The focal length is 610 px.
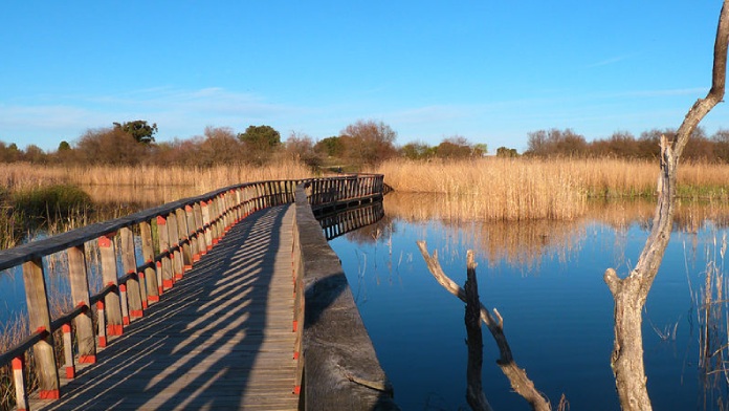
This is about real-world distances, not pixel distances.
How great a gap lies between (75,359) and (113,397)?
104cm

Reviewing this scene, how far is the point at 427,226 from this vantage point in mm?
18969

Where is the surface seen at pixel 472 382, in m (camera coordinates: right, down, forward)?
(0.94, 1.54, 5.29)

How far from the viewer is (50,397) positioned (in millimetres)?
3549

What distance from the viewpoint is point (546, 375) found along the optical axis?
23.5 ft

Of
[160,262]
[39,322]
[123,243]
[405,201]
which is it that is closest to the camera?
[39,322]

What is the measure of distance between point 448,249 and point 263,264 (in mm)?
6895

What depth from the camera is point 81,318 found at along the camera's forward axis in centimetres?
412

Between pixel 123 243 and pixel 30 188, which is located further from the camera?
pixel 30 188

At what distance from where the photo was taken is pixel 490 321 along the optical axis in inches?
200

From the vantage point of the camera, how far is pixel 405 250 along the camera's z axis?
51.8ft

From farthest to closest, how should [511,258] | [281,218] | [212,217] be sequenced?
[281,218]
[511,258]
[212,217]

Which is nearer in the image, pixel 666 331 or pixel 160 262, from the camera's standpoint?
pixel 160 262

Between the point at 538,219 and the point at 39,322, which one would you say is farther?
the point at 538,219

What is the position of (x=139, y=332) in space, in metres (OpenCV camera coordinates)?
(-1.87, 1.06, 5.07)

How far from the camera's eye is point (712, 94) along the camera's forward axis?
4.11 metres

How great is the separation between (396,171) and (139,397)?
34306 mm

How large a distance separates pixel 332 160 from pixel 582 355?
5612cm

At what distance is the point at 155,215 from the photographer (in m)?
5.82

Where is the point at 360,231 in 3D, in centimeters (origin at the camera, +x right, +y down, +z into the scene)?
(-12, 85, 2020)

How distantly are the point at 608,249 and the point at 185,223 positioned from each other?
34.1 ft

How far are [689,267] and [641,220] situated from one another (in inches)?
247

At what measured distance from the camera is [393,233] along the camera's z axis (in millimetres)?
18781
